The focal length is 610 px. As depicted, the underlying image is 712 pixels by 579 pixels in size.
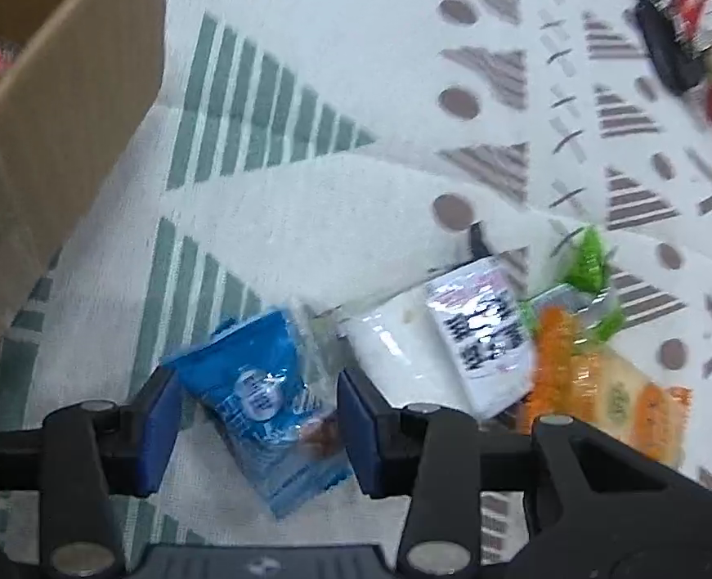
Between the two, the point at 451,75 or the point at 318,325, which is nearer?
the point at 318,325

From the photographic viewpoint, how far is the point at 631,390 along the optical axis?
0.654 feet

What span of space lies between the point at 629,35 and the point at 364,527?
27.8 centimetres

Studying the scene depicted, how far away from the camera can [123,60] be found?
0.419 feet

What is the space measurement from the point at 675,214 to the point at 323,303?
0.189m

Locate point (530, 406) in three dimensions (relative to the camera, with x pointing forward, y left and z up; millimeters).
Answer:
(192, -58, -39)

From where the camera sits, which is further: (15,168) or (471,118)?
(471,118)

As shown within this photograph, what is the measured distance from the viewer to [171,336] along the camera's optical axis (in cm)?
17.9

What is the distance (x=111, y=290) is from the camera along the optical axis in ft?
0.570

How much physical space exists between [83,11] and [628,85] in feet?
0.886

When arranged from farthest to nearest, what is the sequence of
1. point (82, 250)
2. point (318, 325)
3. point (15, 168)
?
point (318, 325) → point (82, 250) → point (15, 168)

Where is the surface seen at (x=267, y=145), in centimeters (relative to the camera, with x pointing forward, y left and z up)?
(20.3, 3.0, 4.9)

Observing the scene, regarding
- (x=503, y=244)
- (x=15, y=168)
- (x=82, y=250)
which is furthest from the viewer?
(x=503, y=244)

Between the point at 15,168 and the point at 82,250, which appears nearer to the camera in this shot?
the point at 15,168

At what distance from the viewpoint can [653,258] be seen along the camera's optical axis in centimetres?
26.0

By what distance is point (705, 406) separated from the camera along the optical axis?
259 mm

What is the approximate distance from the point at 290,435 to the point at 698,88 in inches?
12.05

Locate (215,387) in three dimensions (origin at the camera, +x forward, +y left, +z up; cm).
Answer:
(16.1, 3.8, -2.7)

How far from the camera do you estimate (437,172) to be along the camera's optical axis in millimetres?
226

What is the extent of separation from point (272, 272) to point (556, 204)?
0.412 feet

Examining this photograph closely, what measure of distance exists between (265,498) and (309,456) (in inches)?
0.80

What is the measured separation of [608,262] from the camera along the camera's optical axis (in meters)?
0.251

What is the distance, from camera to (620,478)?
8.6 cm
